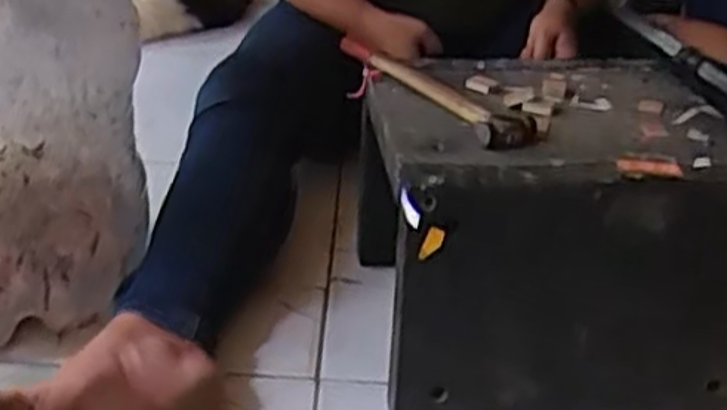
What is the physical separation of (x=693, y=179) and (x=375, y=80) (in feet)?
0.919

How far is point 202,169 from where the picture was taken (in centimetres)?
97.6

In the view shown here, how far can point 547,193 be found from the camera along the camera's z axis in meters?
0.695

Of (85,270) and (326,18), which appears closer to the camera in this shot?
(85,270)

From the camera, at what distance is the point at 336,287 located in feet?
3.023

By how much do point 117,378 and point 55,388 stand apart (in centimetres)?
4.4

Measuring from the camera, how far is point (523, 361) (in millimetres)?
744

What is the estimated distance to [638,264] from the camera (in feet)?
2.401

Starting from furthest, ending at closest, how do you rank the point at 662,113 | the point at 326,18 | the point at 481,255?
the point at 326,18, the point at 662,113, the point at 481,255

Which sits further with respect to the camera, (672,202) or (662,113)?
(662,113)

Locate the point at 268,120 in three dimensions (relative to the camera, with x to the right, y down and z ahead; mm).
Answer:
(-100, -90, 1037)

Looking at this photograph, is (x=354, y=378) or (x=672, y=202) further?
(x=354, y=378)

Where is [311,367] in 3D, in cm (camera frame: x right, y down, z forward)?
(-4.3, 13.4, 82.3)

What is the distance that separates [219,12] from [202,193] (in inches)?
26.04

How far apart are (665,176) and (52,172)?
0.458m

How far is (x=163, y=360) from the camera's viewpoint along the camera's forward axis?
729 millimetres

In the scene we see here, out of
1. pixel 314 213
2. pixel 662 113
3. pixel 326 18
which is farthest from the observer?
pixel 326 18

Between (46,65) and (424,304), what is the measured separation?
13.00 inches

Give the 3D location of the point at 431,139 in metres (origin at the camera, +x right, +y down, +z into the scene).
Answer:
(0.051, -0.049, 0.740)

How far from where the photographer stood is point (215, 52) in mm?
1473

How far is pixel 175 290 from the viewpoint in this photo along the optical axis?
87.9 centimetres

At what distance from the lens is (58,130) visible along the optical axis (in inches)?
29.54

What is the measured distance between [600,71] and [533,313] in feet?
0.839
